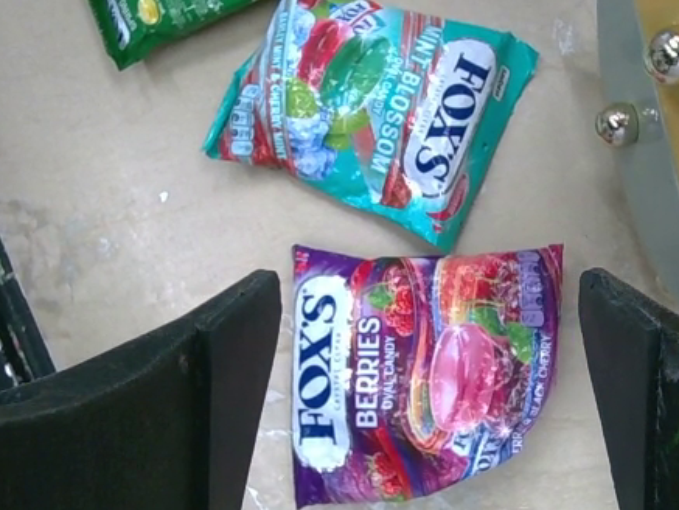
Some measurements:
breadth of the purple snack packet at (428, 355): 129 millimeters
